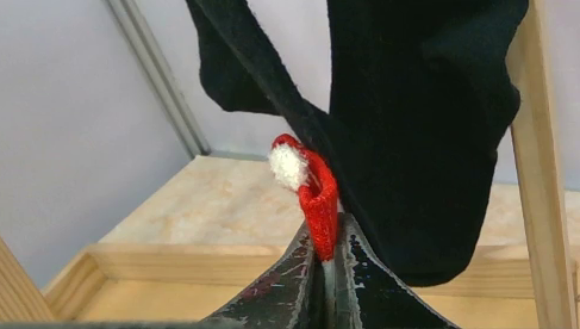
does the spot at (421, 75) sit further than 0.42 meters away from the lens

no

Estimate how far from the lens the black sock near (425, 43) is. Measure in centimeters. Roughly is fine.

That's 18 centimeters.

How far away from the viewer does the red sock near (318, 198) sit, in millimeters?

Somewhere near 124 millimeters.

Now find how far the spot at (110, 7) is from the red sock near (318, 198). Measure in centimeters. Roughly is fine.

The distance is about 78 centimeters.

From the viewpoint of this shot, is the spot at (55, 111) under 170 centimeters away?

yes

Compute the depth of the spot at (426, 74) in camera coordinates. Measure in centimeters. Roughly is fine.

About 18 centimeters from the camera.

